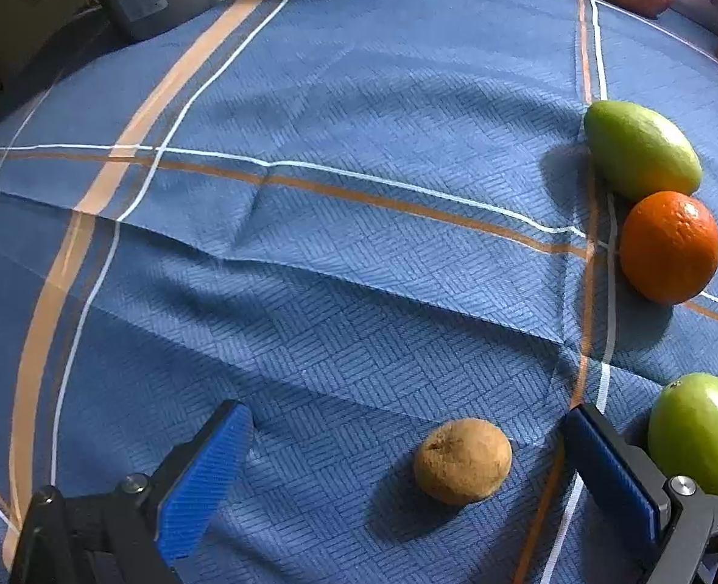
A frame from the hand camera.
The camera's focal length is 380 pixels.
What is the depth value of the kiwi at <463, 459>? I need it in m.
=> 0.084 meters
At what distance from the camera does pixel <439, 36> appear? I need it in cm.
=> 15.9 centimeters
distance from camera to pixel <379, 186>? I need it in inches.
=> 5.1 inches
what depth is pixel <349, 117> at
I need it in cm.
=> 14.3 centimeters
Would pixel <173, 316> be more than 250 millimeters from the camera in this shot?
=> no
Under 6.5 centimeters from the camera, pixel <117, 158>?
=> no
